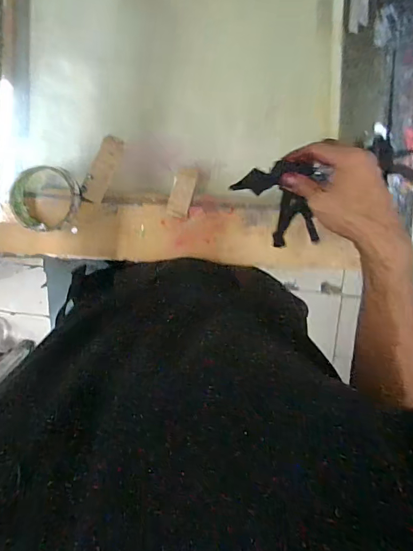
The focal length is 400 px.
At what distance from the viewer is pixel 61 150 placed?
20.94 inches

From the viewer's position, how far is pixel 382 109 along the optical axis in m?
0.548

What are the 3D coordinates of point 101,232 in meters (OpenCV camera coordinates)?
(-0.147, -0.064, 0.539)

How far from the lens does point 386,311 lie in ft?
1.302

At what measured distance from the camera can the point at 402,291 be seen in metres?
0.390

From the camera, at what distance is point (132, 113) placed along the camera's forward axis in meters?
0.543

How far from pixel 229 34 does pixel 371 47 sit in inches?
7.69

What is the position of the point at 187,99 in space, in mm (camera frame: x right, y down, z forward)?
(-29, -262, 553)

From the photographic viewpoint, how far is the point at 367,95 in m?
0.543

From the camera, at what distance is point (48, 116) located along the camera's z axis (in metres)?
0.518

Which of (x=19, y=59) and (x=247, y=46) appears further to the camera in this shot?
(x=247, y=46)

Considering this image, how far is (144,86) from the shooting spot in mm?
543

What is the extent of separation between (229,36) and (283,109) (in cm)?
13.6

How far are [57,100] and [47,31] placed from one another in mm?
97

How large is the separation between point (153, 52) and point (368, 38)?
29.4cm

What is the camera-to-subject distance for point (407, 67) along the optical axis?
0.536 metres

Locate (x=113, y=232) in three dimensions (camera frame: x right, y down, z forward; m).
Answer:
(-0.130, -0.064, 0.541)

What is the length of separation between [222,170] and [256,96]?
12.7 centimetres

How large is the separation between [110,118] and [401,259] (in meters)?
0.407

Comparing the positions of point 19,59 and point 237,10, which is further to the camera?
point 237,10
